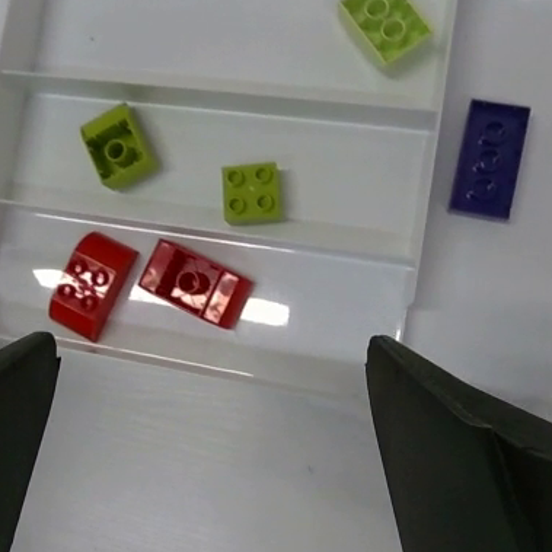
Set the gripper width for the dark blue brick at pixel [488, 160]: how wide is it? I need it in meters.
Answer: 0.031 meters
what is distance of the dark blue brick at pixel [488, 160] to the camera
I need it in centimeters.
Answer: 31.6 centimeters
